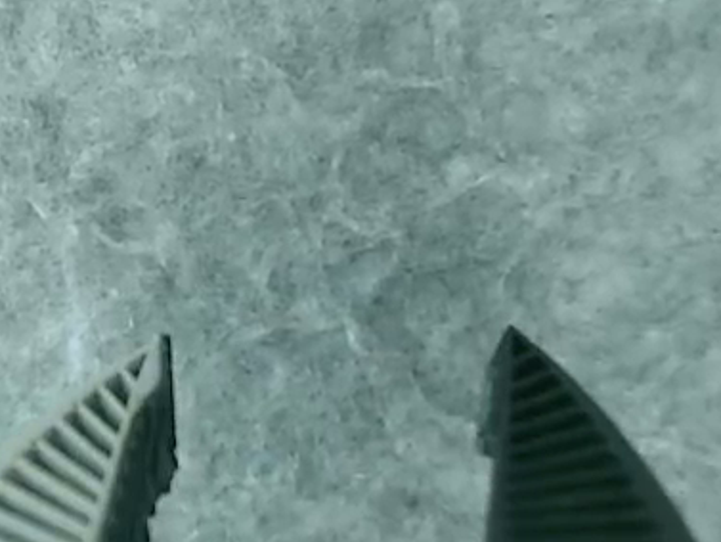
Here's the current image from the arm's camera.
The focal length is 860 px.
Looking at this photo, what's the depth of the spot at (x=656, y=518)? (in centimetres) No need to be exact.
The depth is 10cm.

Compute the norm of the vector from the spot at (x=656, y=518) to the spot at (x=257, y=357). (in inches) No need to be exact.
3in

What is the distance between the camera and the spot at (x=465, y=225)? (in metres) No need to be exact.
Roughly 0.17m from the viewpoint.

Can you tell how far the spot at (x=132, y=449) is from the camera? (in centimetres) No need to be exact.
I'd say 10cm.

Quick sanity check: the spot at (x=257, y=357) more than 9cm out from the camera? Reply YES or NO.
YES

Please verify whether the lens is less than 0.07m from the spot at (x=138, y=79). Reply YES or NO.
NO

